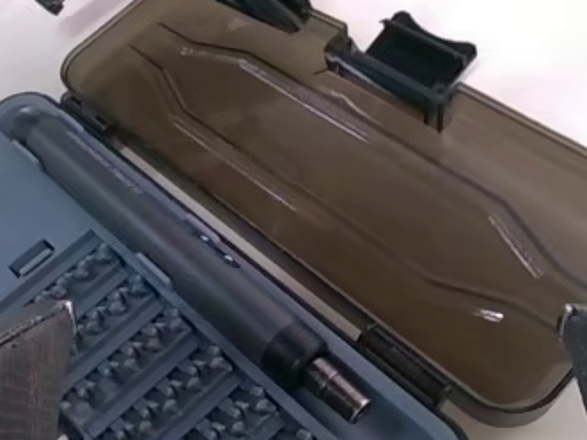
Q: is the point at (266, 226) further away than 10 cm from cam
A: yep
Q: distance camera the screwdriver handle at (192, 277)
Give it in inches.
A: 8 in
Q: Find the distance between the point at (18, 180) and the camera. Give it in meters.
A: 0.23 m
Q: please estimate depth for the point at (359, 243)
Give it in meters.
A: 0.21 m
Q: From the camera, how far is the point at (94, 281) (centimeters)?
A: 20 cm
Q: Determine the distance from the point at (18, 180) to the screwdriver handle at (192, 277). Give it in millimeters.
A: 76 mm
